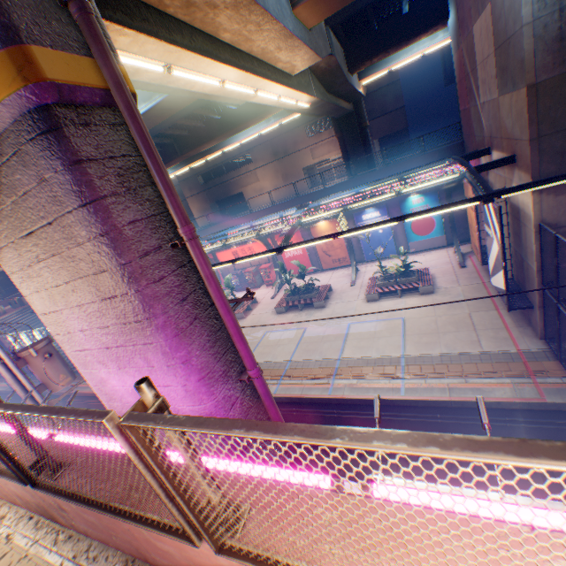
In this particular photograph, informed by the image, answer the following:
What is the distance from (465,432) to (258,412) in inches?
359

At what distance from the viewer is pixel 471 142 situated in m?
16.3

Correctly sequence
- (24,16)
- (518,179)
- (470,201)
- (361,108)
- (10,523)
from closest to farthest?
(24,16), (10,523), (470,201), (518,179), (361,108)

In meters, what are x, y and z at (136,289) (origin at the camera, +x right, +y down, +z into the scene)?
(-1.92, 0.09, 3.71)

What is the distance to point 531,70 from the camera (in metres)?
8.07

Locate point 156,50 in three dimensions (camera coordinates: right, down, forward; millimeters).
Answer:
(-2698, -4935, 6016)

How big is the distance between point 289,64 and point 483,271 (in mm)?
15453

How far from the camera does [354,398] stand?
468 inches

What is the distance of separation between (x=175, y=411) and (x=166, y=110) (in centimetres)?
1424

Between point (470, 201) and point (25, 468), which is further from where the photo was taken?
point (470, 201)

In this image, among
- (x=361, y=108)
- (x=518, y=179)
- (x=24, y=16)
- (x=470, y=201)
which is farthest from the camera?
(x=361, y=108)

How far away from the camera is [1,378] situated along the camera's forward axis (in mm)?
31969

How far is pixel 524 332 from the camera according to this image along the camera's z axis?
11.8 metres

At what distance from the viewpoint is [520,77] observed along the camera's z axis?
27.7 ft

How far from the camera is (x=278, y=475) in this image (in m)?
2.49

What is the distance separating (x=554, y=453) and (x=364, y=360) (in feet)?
45.4

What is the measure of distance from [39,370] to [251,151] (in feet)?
142

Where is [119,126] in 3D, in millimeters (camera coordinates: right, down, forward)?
(-2126, -2034, 3688)

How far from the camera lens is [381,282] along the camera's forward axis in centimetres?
1842

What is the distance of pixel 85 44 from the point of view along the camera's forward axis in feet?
10.9

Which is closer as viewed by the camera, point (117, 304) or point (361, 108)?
point (117, 304)

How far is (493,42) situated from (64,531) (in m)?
16.9

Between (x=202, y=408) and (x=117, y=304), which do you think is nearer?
(x=117, y=304)
